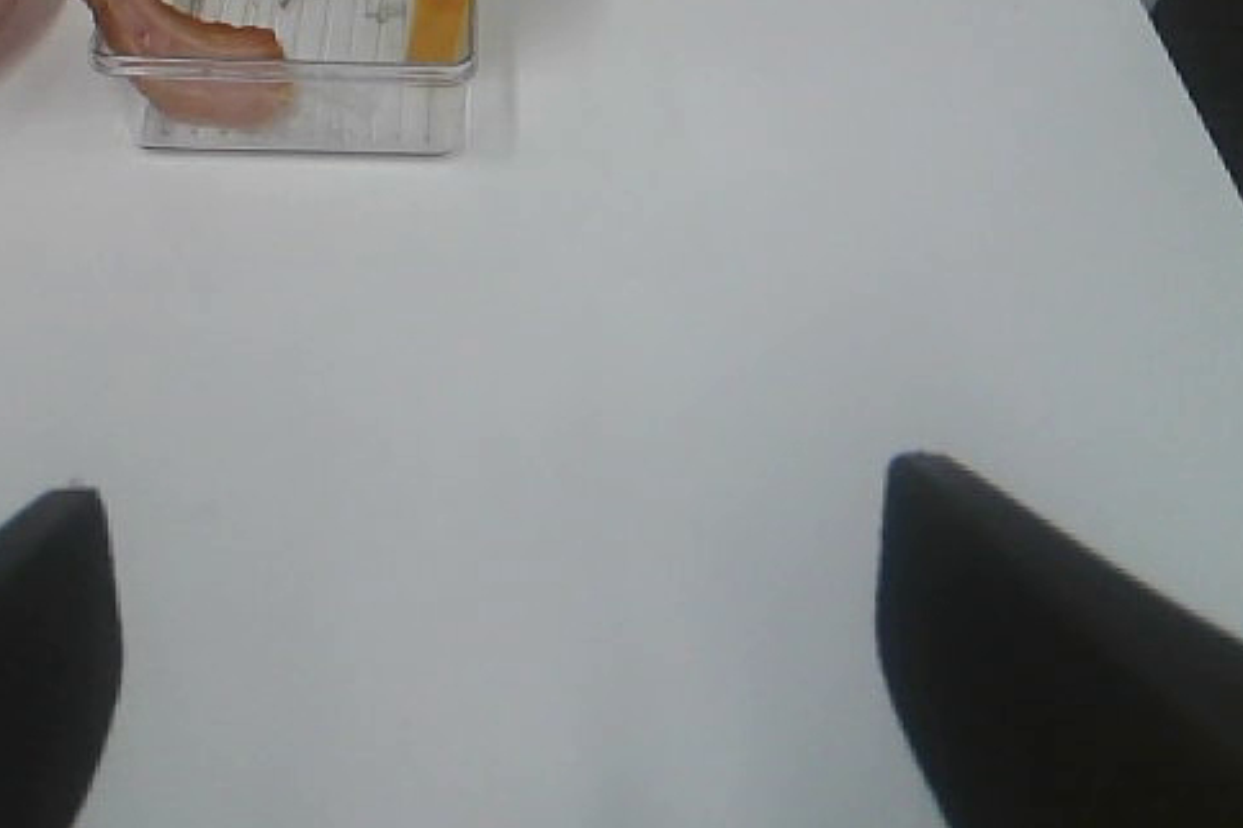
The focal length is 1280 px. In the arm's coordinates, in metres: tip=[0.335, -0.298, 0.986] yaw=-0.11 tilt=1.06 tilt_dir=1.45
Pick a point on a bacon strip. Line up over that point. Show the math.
Bacon strip: pixel (137, 21)
Spot straight below the gripper: below the image
Error right in the image ≈ -0.108 m
Error up in the image ≈ 0.291 m
Image right, in the arm's axes = (cos(yaw), sin(yaw)) = (cos(-0.11), sin(-0.11)) = (0.994, -0.110)
Image up, in the arm's axes = (-sin(yaw), cos(yaw)) = (0.110, 0.994)
Move = error right × image right + error up × image up = -0.108 × (0.994, -0.110) + 0.291 × (0.110, 0.994) = (-0.075, 0.301) m
Target = tip + move = (0.335, -0.298) + (-0.075, 0.301) = (0.260, 0.003) m
Distance to move = √((-0.075)² + 0.301²) = 0.310 m
Already lined up (within 0.02 m)? 0.310 ≥ 0.02, so no
